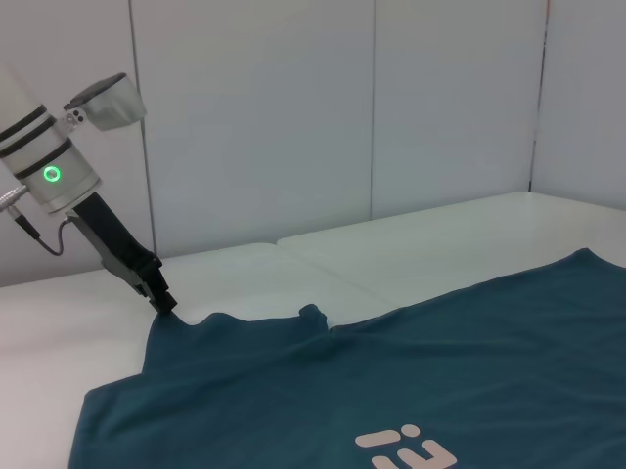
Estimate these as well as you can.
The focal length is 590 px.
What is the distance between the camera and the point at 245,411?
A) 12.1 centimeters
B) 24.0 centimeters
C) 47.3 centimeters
C
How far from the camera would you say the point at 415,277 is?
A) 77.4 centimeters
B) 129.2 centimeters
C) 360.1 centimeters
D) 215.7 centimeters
A
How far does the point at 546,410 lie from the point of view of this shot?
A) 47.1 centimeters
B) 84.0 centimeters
A
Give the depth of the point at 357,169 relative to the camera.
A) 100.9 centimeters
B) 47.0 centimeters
A
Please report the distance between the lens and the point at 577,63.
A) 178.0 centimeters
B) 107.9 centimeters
B
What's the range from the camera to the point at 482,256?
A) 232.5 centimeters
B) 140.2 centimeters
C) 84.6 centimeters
C
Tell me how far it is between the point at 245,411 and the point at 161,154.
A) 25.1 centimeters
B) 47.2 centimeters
B
